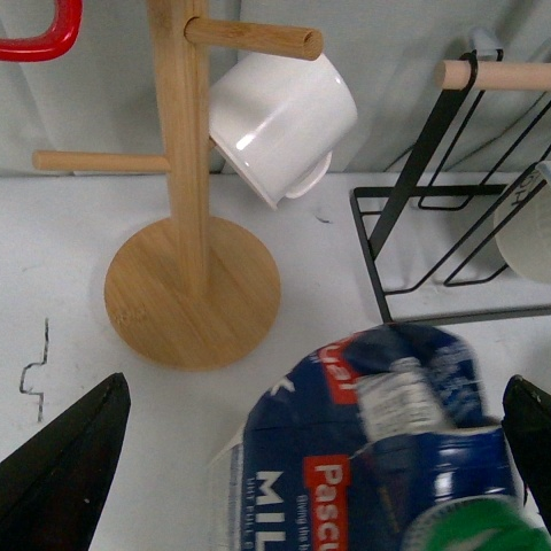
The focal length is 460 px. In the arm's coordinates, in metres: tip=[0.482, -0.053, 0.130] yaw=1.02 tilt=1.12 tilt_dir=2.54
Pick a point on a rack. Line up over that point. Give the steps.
Rack: pixel (464, 75)
Where the gripper would land: (283, 422)
Offset right in the image ~ 0.090 m
Offset up in the image ~ 0.171 m
Image right, in the arm's axes = (cos(yaw), sin(yaw)) = (cos(1.02), sin(1.02)) = (0.523, 0.852)
Image up, in the arm's axes = (-sin(yaw), cos(yaw)) = (-0.852, 0.523)
Move = offset right * image right + offset up * image up = 0.090 * (0.523, 0.852) + 0.171 * (-0.852, 0.523) = (-0.099, 0.166) m
Target = tip + move = (0.482, -0.053) + (-0.099, 0.166) = (0.383, 0.113) m
Distance to move = sqrt((-0.099)**2 + 0.166**2) = 0.193 m
Lined up before moving (within 0.02 m)? 0.193 >= 0.02, so no
